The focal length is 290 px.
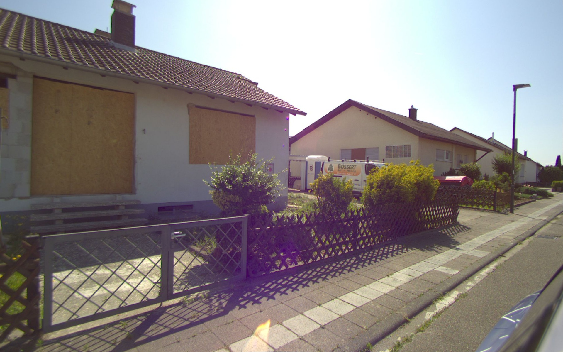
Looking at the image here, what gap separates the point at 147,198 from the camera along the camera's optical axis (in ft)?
24.7

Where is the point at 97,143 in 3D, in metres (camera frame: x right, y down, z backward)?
(-4.36, -0.69, -7.04)

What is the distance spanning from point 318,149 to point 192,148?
675 inches

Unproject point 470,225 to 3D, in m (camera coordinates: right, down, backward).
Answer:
(5.59, 1.48, -8.43)

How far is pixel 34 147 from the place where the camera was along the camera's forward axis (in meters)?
6.29

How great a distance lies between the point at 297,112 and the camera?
9924mm

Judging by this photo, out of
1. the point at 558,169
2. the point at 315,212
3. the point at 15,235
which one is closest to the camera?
the point at 15,235

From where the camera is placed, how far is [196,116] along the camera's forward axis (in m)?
8.37

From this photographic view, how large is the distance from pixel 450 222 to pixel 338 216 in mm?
3266

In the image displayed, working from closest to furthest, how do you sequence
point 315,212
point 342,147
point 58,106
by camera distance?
point 58,106
point 315,212
point 342,147

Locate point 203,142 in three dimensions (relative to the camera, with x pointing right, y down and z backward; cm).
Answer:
(-219, -85, -854)

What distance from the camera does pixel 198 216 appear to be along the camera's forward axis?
25.2 ft

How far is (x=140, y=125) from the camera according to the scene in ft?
24.3

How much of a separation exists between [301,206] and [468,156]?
22798 mm

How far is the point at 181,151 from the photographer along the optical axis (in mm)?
8100

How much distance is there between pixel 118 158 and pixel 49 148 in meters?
1.38

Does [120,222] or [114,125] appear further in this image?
[114,125]

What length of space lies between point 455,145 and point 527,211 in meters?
10.6

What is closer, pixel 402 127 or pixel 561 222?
pixel 561 222

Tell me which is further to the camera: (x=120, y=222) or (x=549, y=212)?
(x=549, y=212)

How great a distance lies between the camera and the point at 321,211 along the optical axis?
7.76m

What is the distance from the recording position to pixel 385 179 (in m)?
7.48

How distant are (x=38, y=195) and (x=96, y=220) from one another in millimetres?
1205
